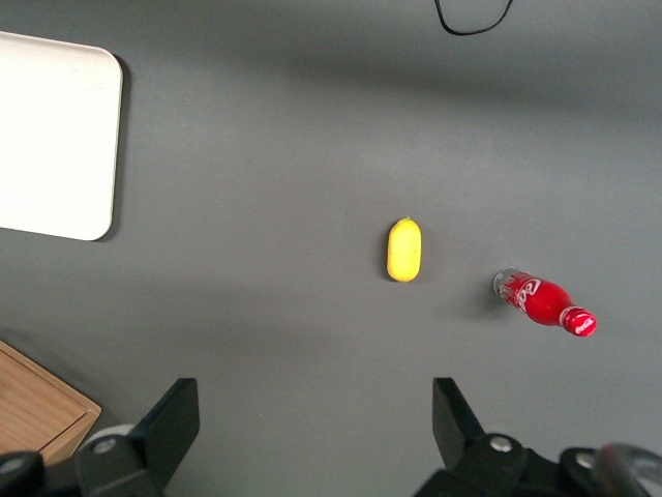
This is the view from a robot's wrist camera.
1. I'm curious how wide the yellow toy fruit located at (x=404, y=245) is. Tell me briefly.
4.4 centimeters wide.
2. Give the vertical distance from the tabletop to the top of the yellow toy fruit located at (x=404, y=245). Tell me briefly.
Its top is 5.0 centimeters up.
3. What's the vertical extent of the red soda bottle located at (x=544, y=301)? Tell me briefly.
It's 18.3 centimeters tall.
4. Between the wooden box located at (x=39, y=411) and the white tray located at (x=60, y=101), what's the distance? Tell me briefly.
Best guess: 43.5 centimeters.
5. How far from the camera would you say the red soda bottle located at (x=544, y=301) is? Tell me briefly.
Around 45.3 centimeters.
